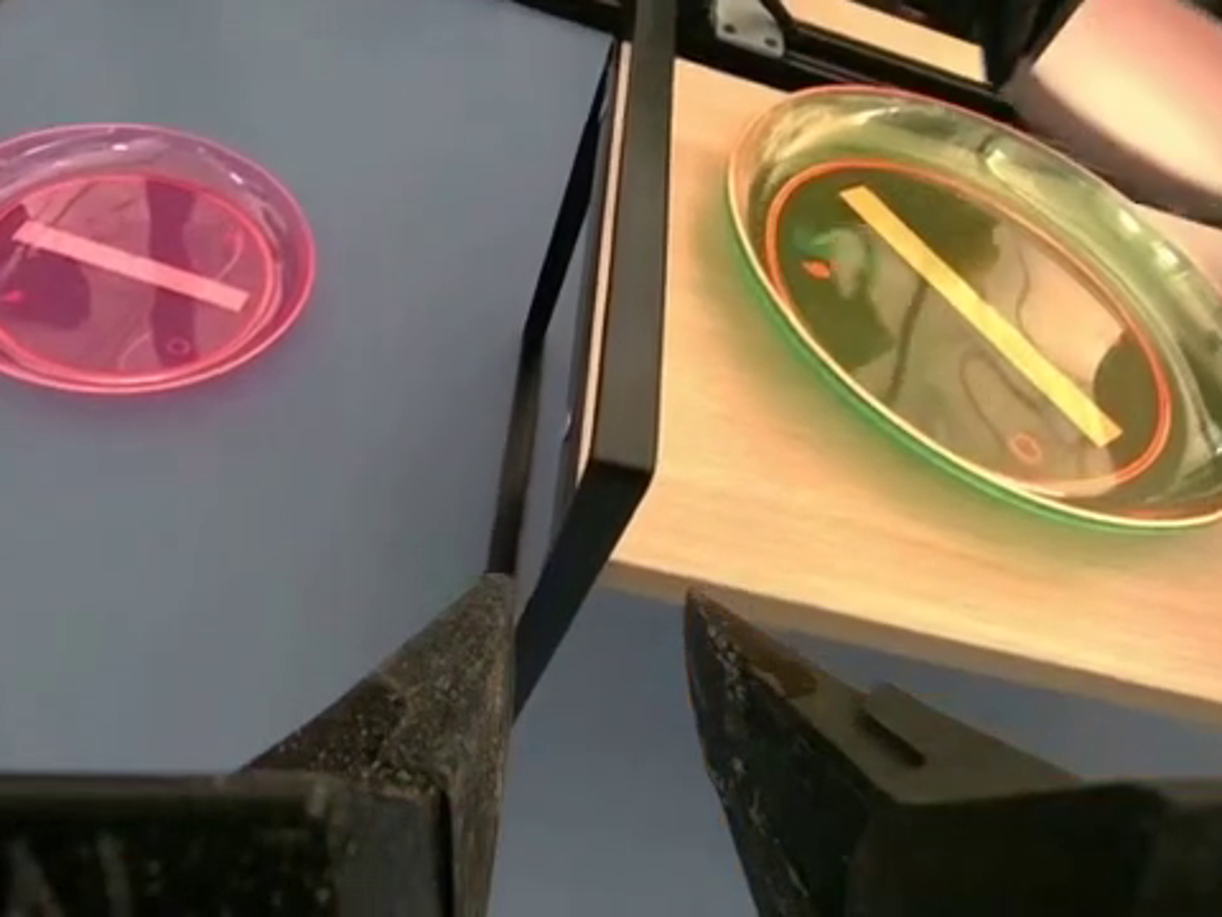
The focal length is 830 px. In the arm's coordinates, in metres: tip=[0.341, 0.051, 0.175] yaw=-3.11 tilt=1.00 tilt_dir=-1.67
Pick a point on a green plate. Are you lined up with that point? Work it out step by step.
Green plate: pixel (1001, 291)
Going straight down, the gripper lands at: (427, 864)
Gap right in the image ≈ 0.142 m
Gap up in the image ≈ 0.132 m
Image right, in the arm's axes = (cos(yaw), sin(yaw)) = (cos(-3.11), sin(-3.11)) = (-1.000, -0.032)
Image up, in the arm's axes = (-sin(yaw), cos(yaw)) = (0.032, -1.000)
Move = gap right × image right + gap up × image up = 0.142 × (-1.000, -0.032) + 0.132 × (0.032, -1.000) = (-0.138, -0.137) m
Target = tip + move = (0.341, 0.051) + (-0.138, -0.137) = (0.203, -0.086) m
Distance to move = √((-0.138)² + (-0.137)²) = 0.194 m
Lined up (within 0.02 m)? 0.194 ≥ 0.02, so no
